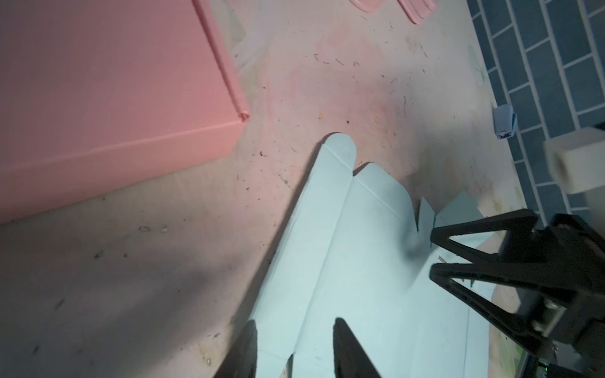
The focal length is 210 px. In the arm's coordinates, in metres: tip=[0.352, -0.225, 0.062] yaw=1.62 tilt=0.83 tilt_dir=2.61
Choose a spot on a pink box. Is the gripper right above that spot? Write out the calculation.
Pink box: at (123, 101)
Spot straight below the gripper: (251, 305)
Gap right in the picture ≈ -0.071 m
Gap up in the picture ≈ 0.086 m
Picture right, in the arm's axes = (cos(yaw), sin(yaw)) = (cos(1.62), sin(1.62)) = (-0.049, 0.999)
Picture up, in the arm's axes = (-sin(yaw), cos(yaw)) = (-0.999, -0.049)
Move = gap right × picture right + gap up × picture up = -0.071 × (-0.049, 0.999) + 0.086 × (-0.999, -0.049) = (-0.082, -0.075) m
New position = tip + move = (0.352, -0.225) + (-0.082, -0.075) = (0.270, -0.300) m
Distance to move = √((-0.082)² + (-0.075)²) = 0.111 m
Lined up (within 0.02 m)? 0.111 ≥ 0.02, so no
